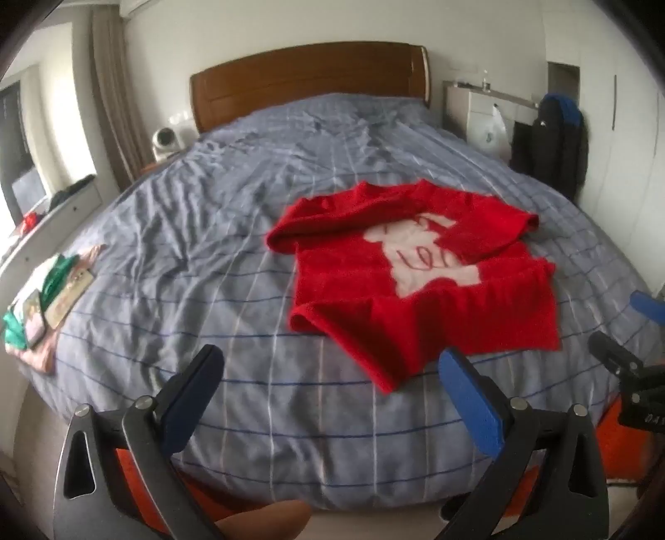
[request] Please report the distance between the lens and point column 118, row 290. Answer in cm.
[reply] 43.6 centimeters
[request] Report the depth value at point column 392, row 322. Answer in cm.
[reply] 21.4 centimeters
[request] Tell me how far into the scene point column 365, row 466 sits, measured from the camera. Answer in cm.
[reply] 15.7 centimeters
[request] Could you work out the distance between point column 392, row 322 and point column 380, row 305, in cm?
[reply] 1.9 centimeters
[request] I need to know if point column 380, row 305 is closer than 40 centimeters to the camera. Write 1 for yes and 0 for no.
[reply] 1
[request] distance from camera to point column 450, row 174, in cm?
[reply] 44.1 centimeters
